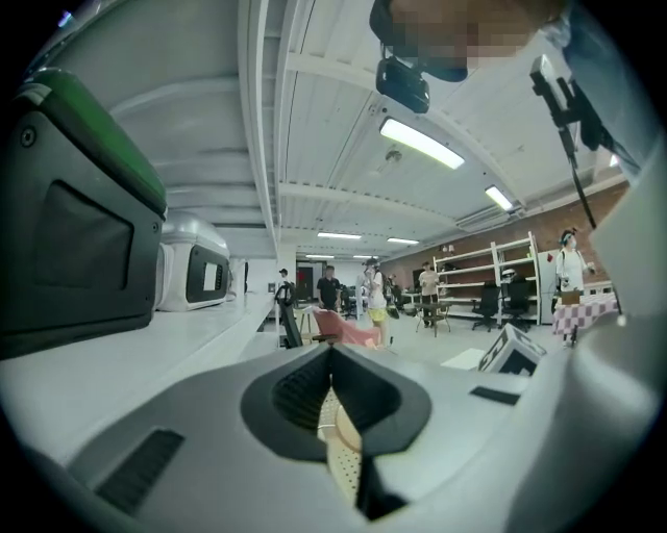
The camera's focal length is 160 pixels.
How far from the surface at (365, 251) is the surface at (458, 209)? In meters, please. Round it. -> 3.11
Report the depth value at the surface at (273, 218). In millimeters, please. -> 1576
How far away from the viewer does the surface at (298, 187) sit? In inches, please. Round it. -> 99
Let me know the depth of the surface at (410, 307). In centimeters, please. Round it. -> 506
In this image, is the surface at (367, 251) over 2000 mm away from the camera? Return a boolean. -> true
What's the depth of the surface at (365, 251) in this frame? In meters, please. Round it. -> 5.40
